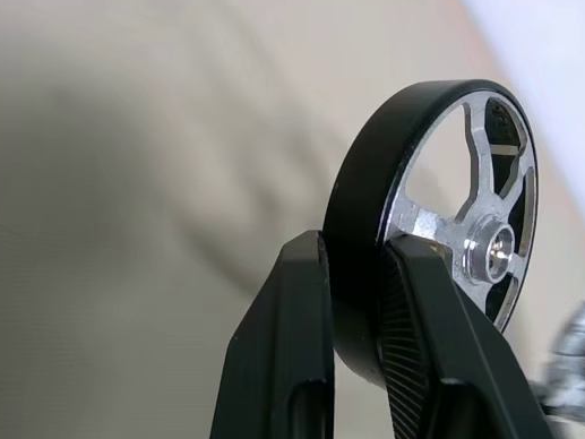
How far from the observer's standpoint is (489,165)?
11.8cm

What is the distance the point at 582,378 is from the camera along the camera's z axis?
0.686 feet

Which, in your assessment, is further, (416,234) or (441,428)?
(416,234)

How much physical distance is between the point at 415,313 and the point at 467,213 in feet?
0.185

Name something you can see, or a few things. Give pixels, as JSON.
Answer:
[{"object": "rotor", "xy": [448, 217]}]

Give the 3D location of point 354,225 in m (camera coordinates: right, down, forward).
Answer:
(0.012, 0.001, 0.086)

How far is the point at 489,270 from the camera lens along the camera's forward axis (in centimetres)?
11.3

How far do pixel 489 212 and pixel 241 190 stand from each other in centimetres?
8.5

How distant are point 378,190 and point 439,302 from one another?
1.02 inches

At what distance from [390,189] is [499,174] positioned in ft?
0.203

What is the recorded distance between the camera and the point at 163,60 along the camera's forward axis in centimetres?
15.6

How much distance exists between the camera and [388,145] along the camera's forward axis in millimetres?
89

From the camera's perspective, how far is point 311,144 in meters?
0.204

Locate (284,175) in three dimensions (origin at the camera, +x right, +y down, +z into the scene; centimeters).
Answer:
(-0.3, -1.8, 18.5)

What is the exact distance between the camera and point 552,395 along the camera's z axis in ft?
0.666

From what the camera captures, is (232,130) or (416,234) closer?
(416,234)

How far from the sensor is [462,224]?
0.111 metres
